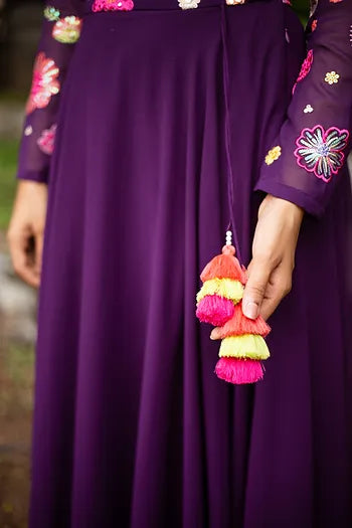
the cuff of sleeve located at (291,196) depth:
54in
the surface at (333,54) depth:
55in
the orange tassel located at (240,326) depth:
53in
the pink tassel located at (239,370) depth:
53in
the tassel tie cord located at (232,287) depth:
53in
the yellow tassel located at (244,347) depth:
52in
